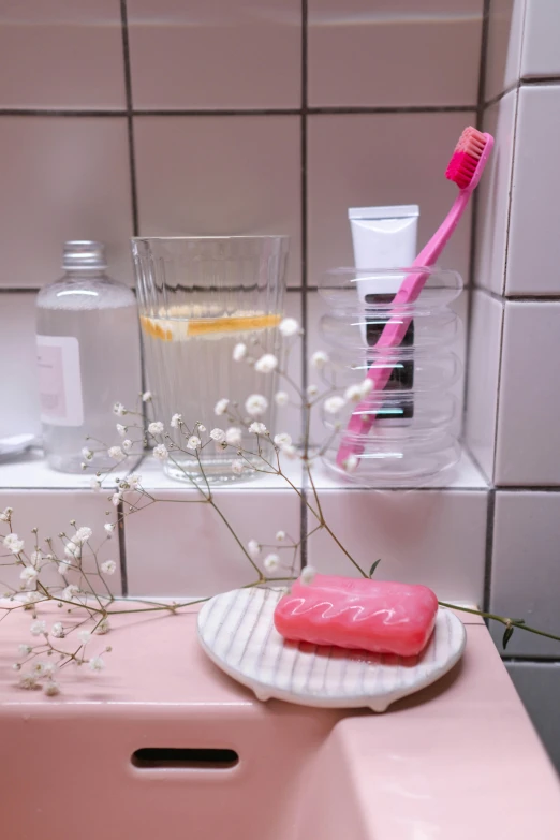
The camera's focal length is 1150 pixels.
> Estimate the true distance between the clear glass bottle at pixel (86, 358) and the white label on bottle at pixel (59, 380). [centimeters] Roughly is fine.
about 2 cm
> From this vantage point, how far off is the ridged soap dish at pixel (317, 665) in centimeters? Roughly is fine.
about 54 cm
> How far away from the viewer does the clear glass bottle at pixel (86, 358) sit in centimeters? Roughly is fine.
about 63 cm
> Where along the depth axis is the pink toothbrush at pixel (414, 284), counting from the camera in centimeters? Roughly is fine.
about 59 cm
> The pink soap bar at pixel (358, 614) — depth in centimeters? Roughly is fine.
about 54 cm
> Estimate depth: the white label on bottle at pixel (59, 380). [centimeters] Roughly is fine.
about 62 cm
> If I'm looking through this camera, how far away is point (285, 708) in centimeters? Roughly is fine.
about 53 cm
